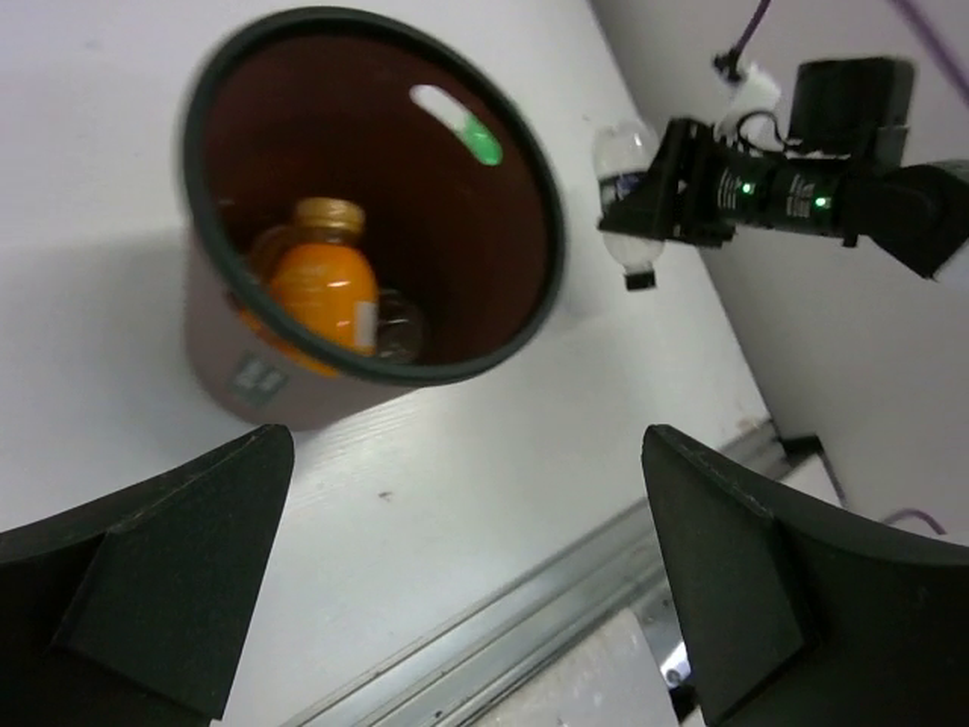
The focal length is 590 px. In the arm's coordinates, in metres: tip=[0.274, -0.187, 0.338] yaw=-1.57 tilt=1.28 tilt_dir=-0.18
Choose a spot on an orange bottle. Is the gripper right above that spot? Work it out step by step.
Orange bottle: at (318, 276)
Going straight down, the gripper lands at: (244, 534)
Gap right in the image ≈ 0.000 m
Gap up in the image ≈ 0.133 m
Image right, in the arm's axes = (cos(yaw), sin(yaw)) = (cos(-1.57), sin(-1.57)) = (0.001, -1.000)
Image up, in the arm's axes = (-sin(yaw), cos(yaw)) = (1.000, 0.001)
Move = gap right * image right + gap up * image up = 0.000 * (0.001, -1.000) + 0.133 * (1.000, 0.001) = (0.133, 0.000) m
Target = tip + move = (0.274, -0.187) + (0.133, 0.000) = (0.407, -0.187) m
Distance to move = sqrt(0.133^2 + 0.000^2) = 0.133 m
Lined up (within 0.02 m)? 0.133 >= 0.02, so no
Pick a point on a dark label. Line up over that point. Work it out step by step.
Dark label: at (258, 382)
Going straight down, the gripper lands at: (244, 534)
Gap right in the image ≈ -0.021 m (measured in the arm's xy plane; from this camera angle, the point appears right of the landing spot)
Gap up in the image ≈ 0.075 m
Image right, in the arm's axes = (cos(yaw), sin(yaw)) = (cos(-1.57), sin(-1.57)) = (0.001, -1.000)
Image up, in the arm's axes = (-sin(yaw), cos(yaw)) = (1.000, 0.001)
Move = gap right * image right + gap up * image up = -0.021 * (0.001, -1.000) + 0.075 * (1.000, 0.001) = (0.075, 0.021) m
Target = tip + move = (0.274, -0.187) + (0.075, 0.021) = (0.349, -0.166) m
Distance to move = sqrt(0.075^2 + 0.021^2) = 0.078 m
Lined up to begin with (within 0.02 m)? 0.078 >= 0.02, so no
